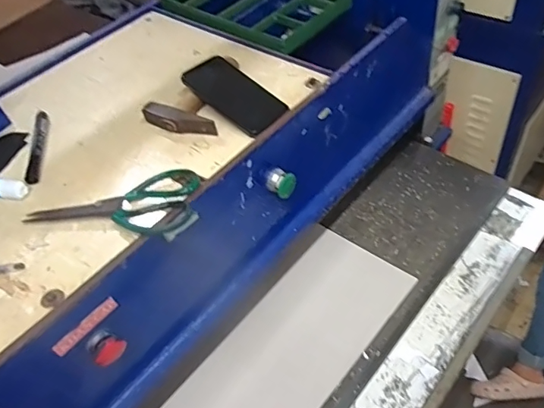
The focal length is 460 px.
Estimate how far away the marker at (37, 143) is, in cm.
65.6
